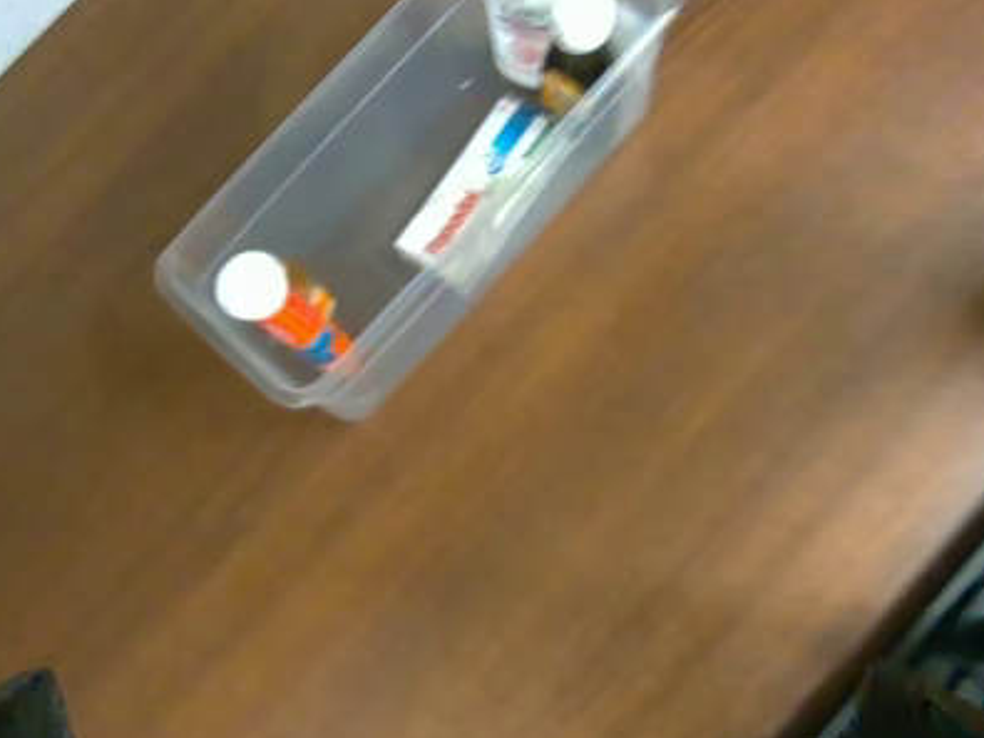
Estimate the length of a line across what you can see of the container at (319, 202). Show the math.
Physical size ~ 14.9 cm
Edge pixels: (341, 65), (527, 241)
Size in pixels = sqrt((527 - 341)**2 + (241 - 65)**2) = 256 px
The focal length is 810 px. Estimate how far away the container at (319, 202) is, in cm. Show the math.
Distance = focal length * physical size / size in pixels = 810 * 14.9 / 256 = 47.1 cm
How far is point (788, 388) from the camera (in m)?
0.479
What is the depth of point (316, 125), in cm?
47.1
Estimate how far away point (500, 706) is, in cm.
46.4
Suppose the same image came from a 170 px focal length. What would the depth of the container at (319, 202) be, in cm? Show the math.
Distance = focal length * physical size / size in pixels = 170 * 14.9 / 256 = 9.9 cm
